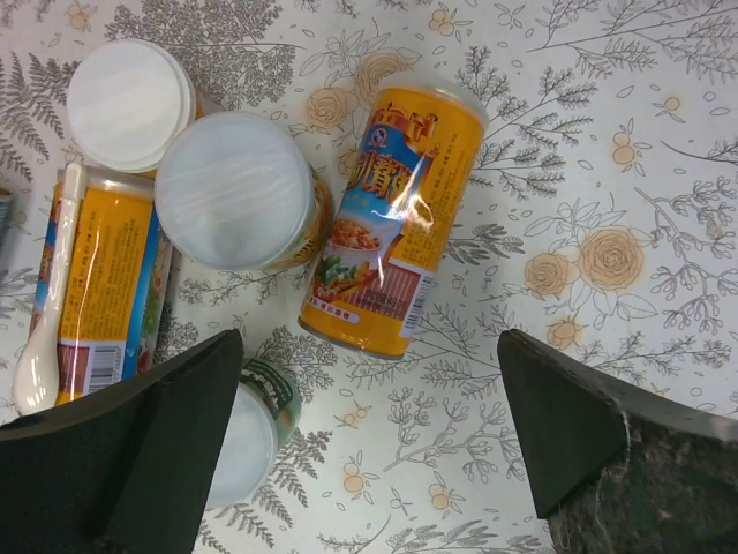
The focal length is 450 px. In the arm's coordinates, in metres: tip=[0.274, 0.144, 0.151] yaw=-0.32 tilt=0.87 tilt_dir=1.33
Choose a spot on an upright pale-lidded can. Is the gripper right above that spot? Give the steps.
Upright pale-lidded can: pixel (236, 191)
Going straight down, the gripper lands at: (386, 318)
Error right in the image ≈ -0.069 m
Error up in the image ≈ 0.061 m
Image right, in the arm's axes = (cos(yaw), sin(yaw)) = (cos(-0.32), sin(-0.32)) = (0.949, -0.315)
Image up, in the arm's axes = (-sin(yaw), cos(yaw)) = (0.315, 0.949)
Move = error right × image right + error up × image up = -0.069 × (0.949, -0.315) + 0.061 × (0.315, 0.949) = (-0.046, 0.080) m
New position = tip + move = (0.274, 0.144) + (-0.046, 0.080) = (0.228, 0.224) m
Length of the move = √((-0.046)² + 0.080²) = 0.092 m
Lined up (within 0.02 m)? 0.092 ≥ 0.02, so no
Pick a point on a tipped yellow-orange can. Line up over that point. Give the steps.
Tipped yellow-orange can: pixel (392, 225)
Going straight down, the gripper lands at: (386, 318)
Error right in the image ≈ 0.002 m
Error up in the image ≈ 0.047 m
Image right, in the arm's axes = (cos(yaw), sin(yaw)) = (cos(-0.32), sin(-0.32)) = (0.949, -0.315)
Image up, in the arm's axes = (-sin(yaw), cos(yaw)) = (0.315, 0.949)
Move = error right × image right + error up × image up = 0.002 × (0.949, -0.315) + 0.047 × (0.315, 0.949) = (0.017, 0.044) m
New position = tip + move = (0.274, 0.144) + (0.017, 0.044) = (0.291, 0.188) m
Length of the move = √(0.017² + 0.044²) = 0.047 m
Lined up to begin with (within 0.02 m)? 0.047 ≥ 0.02, so no
